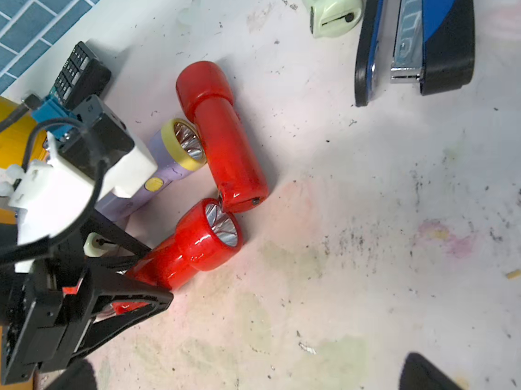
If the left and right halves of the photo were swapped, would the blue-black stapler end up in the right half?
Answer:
No.
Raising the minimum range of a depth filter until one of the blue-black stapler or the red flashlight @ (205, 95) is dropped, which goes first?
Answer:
The blue-black stapler.
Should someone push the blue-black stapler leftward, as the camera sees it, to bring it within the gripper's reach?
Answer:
Yes.
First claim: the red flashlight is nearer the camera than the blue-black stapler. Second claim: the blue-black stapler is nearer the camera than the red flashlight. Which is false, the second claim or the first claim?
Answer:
The first claim.
